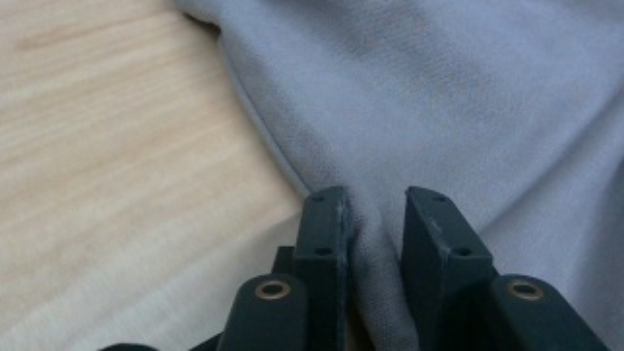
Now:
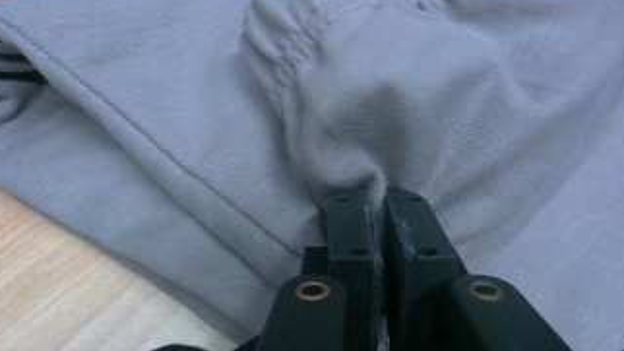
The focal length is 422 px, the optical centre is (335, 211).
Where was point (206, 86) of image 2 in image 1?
[329, 58]
